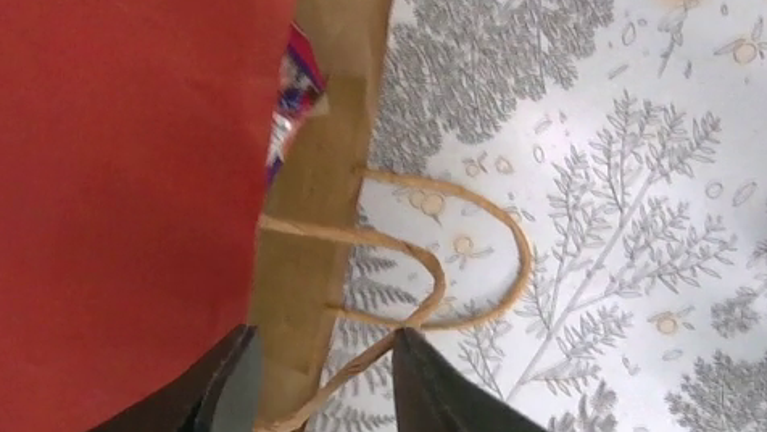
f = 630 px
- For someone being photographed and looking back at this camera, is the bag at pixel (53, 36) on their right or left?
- Right.
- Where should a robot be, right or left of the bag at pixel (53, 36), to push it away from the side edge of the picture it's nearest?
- Left.
